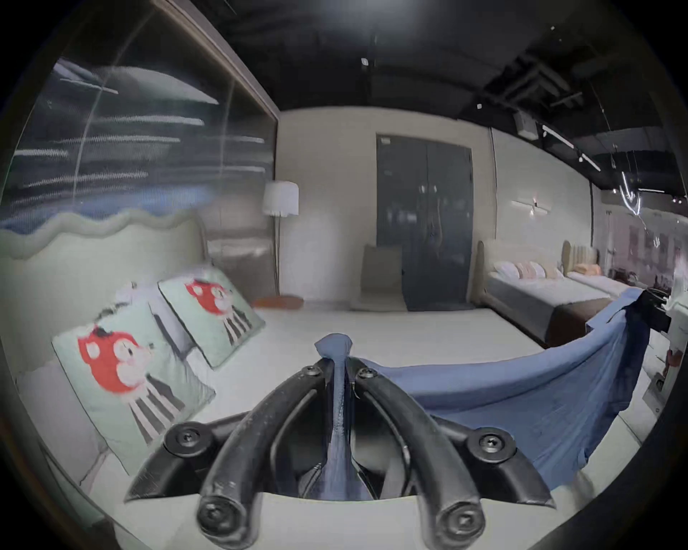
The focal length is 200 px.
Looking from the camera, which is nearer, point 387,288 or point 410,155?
point 387,288

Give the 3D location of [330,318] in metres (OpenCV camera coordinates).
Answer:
(-0.081, 0.247, 1.133)

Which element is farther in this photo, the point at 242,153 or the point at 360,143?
the point at 360,143

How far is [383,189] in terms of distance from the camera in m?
2.486

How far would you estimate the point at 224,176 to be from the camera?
4.680 feet

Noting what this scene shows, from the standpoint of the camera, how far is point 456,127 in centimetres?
220.5

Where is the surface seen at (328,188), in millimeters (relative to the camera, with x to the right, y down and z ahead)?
(-209, -1122, 2495)

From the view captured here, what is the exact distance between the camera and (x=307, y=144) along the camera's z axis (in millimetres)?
2370

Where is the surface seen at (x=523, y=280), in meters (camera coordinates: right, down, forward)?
(2.304, 0.073, 1.964)

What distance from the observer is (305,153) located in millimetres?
2400

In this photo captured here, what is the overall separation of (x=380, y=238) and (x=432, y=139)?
5.427ft

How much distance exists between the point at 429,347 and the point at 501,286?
202.6 cm

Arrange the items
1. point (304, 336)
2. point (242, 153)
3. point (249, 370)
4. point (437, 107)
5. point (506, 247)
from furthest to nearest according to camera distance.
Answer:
point (506, 247)
point (437, 107)
point (242, 153)
point (304, 336)
point (249, 370)

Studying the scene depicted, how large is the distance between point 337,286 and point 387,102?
2.683 m

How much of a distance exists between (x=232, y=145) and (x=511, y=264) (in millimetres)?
3533

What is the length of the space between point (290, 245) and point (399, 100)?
2.505 metres

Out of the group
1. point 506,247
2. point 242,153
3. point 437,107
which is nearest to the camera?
point 242,153

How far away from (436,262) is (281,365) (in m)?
2.560

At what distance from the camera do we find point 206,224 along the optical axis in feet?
4.181

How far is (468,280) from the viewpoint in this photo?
272.7cm

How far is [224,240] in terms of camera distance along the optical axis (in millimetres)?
1526

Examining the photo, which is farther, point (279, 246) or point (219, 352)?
point (279, 246)

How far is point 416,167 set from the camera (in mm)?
2401
